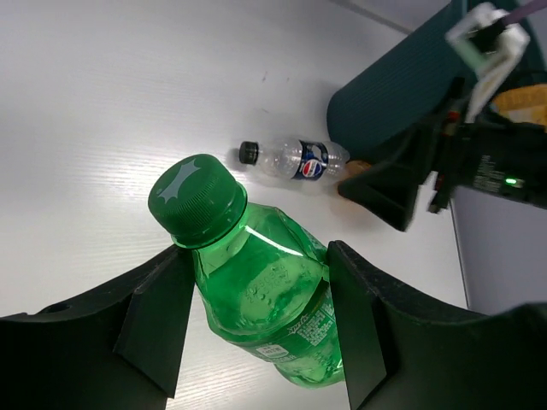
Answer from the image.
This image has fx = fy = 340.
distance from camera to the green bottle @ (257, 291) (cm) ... 12.9
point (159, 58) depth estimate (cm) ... 40.9
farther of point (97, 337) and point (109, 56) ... point (109, 56)
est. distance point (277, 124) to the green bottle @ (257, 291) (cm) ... 39.7
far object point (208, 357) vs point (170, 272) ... point (208, 357)
